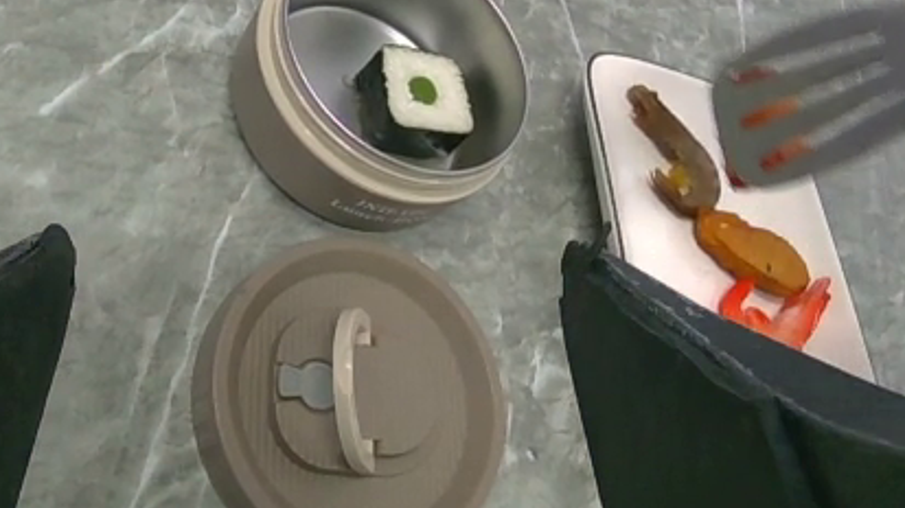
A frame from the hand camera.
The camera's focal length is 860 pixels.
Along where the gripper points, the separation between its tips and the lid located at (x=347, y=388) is 4 cm.
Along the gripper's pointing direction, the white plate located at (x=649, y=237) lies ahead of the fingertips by 15 cm.
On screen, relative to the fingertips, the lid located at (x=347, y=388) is lower.
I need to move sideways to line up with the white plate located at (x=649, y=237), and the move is 15 cm to the right.
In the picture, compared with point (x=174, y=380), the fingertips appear higher.
